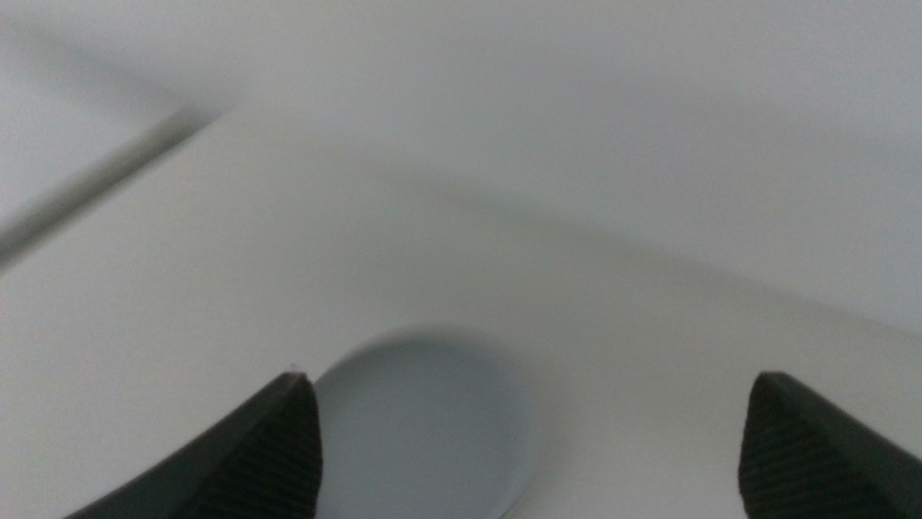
From the fingertips, how far forward (along the gripper axis) is the bowls at pixel x=420, y=417? Use a full sentence.
Measured along the approach axis, the fingertips are short of the bowls at pixel x=420, y=417 by 0.362 metres.

Which way is the bowls at pixel x=420, y=417 from the fingertips, left or right, and how far? Use a full sentence.
Measured sideways from the fingers, the position of the bowls at pixel x=420, y=417 is 0.065 metres to the left.

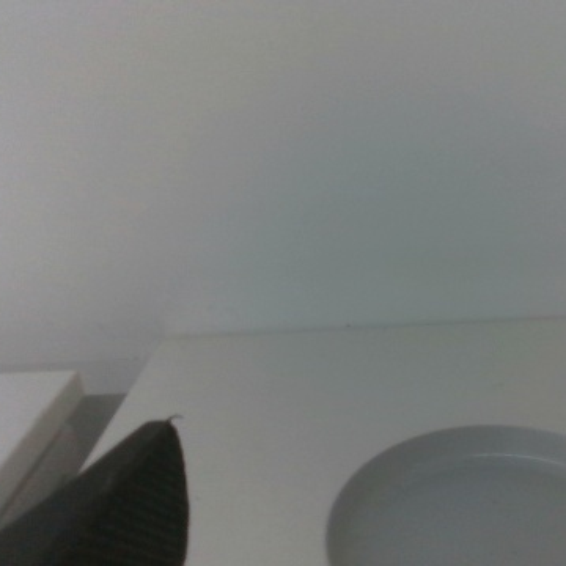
From the fingertips, how far forward (along the gripper axis) is the grey-blue bowl at pixel x=481, y=503? Use a full sentence.
Measured along the approach axis, the fingertips are short of the grey-blue bowl at pixel x=481, y=503 by 0.247 metres.

Which way is the grey-blue bowl at pixel x=481, y=503 from the fingertips, left or right, and how far? Use a full sentence.
Measured sideways from the fingers, the position of the grey-blue bowl at pixel x=481, y=503 is 0.057 metres to the right.

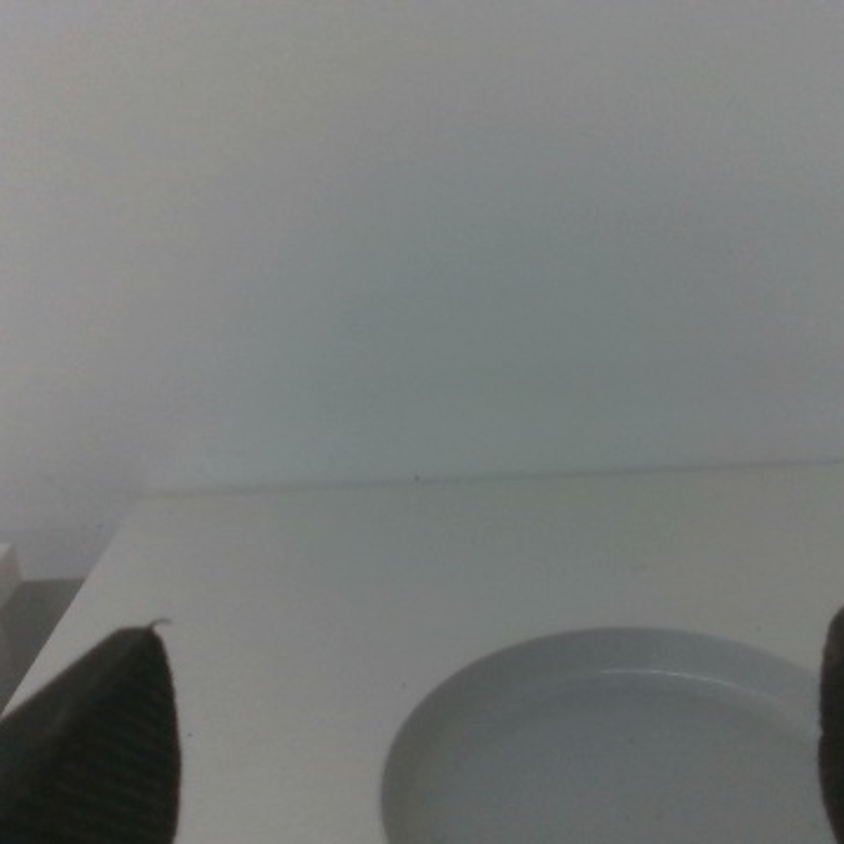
From the fingertips, how far forward (along the gripper axis) is the grey-blue bowl at pixel x=617, y=739? Use a full sentence.
Measured along the approach axis, the fingertips are short of the grey-blue bowl at pixel x=617, y=739 by 0.248 metres.

Which way is the grey-blue bowl at pixel x=617, y=739 from the fingertips, left or right, and how far? Use a full sentence.
Measured sideways from the fingers, the position of the grey-blue bowl at pixel x=617, y=739 is 0.057 metres to the right.

